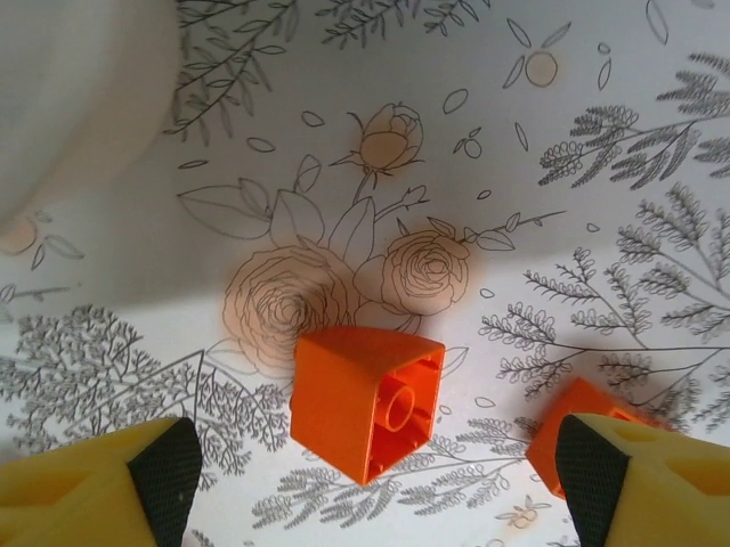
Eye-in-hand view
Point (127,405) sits 13.3 cm from the camera.
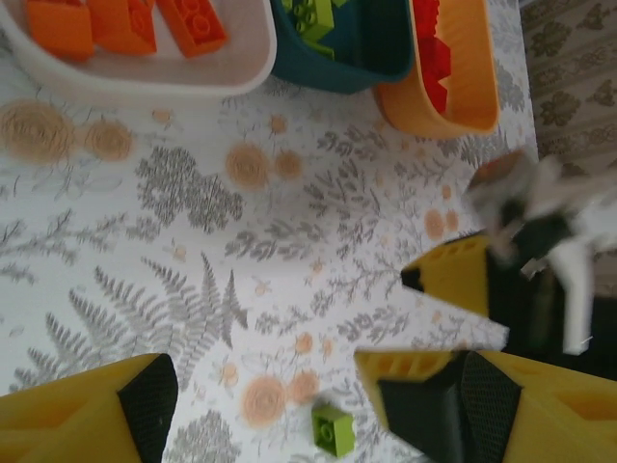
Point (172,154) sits 28.1 cm from the camera.
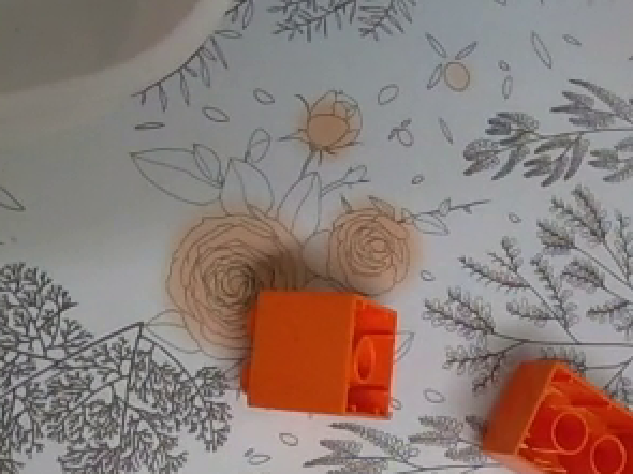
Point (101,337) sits 22.1 cm from the camera.
